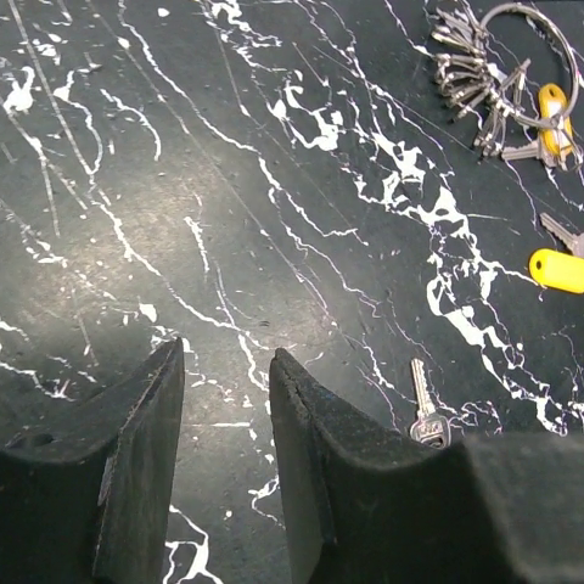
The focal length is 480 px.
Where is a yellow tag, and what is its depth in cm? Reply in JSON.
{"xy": [559, 270], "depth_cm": 29.2}
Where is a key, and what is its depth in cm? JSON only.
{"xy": [580, 243], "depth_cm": 30.4}
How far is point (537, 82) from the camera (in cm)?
30.8
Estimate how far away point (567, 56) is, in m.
0.317
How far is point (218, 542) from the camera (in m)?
0.219
